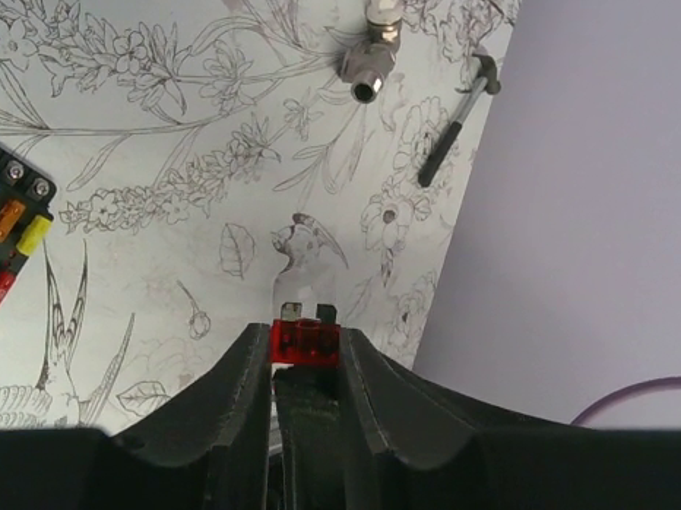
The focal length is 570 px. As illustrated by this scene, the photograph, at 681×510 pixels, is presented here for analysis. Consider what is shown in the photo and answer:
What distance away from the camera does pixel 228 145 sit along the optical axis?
37.6 cm

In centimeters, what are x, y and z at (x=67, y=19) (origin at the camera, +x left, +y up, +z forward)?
(13.1, 11.3, 26.9)

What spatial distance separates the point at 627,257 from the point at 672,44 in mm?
218

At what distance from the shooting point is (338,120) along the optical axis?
46.4 cm

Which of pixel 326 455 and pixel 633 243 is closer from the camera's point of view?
pixel 326 455

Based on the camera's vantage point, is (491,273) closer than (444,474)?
No

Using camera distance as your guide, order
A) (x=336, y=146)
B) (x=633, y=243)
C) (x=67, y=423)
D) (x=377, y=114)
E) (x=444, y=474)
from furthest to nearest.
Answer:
(x=633, y=243)
(x=377, y=114)
(x=336, y=146)
(x=67, y=423)
(x=444, y=474)

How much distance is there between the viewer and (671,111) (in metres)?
0.593

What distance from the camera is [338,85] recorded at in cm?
45.0

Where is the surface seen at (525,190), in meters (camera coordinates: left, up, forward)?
(-0.213, 0.074, 0.675)

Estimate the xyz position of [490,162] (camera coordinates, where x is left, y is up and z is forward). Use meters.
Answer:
(-0.179, 0.110, 0.697)

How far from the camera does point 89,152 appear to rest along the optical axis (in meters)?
0.297

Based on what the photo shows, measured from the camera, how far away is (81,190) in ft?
0.982

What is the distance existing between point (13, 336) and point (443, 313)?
0.536 metres

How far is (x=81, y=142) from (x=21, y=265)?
0.236 ft

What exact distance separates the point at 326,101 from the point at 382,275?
218mm

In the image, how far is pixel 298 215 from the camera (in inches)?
18.10

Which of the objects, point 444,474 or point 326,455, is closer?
point 444,474

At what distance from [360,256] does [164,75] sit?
11.11 inches

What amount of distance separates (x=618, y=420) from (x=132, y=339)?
1.700 feet

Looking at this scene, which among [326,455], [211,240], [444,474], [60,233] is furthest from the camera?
[211,240]

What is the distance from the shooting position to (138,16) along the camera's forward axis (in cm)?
29.8

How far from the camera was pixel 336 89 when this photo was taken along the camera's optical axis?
0.451 m
